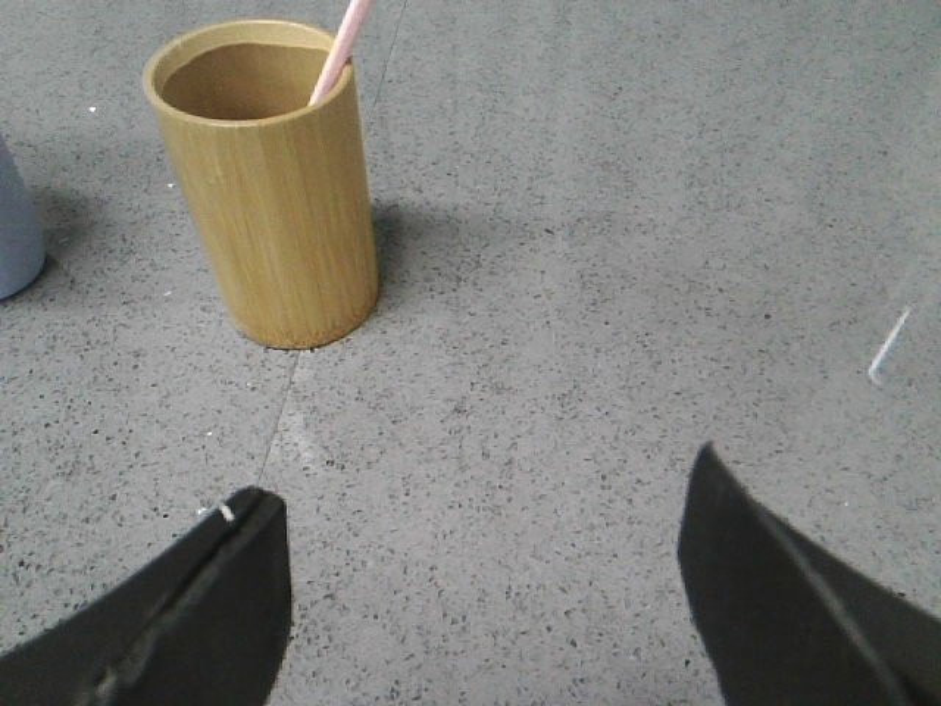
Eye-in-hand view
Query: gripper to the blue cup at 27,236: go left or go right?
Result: To center on the blue cup at 27,236, the arm must translate left.
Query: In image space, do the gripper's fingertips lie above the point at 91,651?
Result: Yes.
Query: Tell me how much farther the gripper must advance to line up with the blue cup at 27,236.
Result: The approach-axis offset between the TCP and the blue cup at 27,236 is 27.4 cm.
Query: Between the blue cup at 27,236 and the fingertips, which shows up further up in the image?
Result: The blue cup at 27,236 is further up in the image.
